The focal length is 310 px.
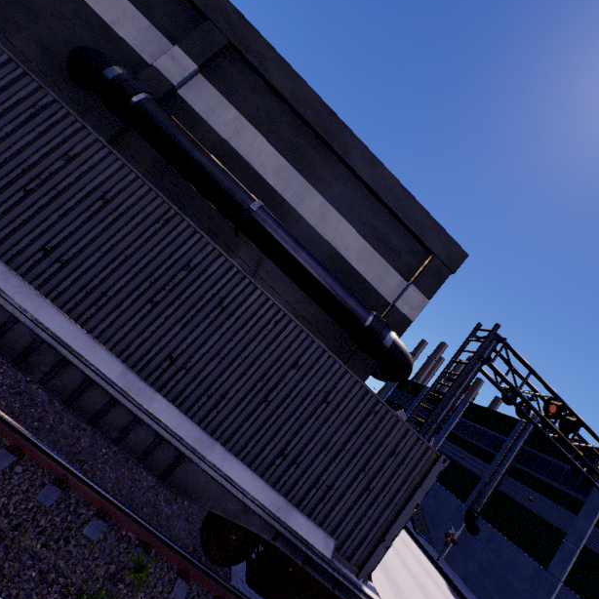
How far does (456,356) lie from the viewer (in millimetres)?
10733

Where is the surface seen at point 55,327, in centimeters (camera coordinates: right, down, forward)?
(-363, 41, 469)

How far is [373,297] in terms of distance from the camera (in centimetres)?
1105

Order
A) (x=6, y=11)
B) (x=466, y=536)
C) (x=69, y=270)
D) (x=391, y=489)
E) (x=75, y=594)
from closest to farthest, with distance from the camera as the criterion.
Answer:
(x=75, y=594)
(x=69, y=270)
(x=391, y=489)
(x=6, y=11)
(x=466, y=536)

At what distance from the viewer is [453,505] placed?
30.7 m

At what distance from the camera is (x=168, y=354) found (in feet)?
16.9

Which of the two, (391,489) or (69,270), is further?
(391,489)

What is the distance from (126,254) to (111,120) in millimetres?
6931

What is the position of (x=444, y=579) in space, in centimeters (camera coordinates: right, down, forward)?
(1013, 1956, 2181)

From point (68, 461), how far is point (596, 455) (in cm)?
1663

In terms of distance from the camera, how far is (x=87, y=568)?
4.01m

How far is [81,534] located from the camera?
4274 millimetres

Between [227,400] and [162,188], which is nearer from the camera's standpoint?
[227,400]

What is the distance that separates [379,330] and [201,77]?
998 cm

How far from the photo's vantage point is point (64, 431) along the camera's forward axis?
558cm

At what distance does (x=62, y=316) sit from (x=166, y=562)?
161 inches

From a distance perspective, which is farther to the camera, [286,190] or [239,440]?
[286,190]

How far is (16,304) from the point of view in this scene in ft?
14.9

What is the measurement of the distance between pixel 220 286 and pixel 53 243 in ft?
8.53

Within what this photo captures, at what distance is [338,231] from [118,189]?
23.8 feet

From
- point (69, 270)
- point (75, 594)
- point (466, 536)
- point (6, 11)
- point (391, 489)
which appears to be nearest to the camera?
point (75, 594)

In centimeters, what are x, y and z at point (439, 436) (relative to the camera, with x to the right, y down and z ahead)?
(1710, 1667, 3796)

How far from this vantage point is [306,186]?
10766 mm
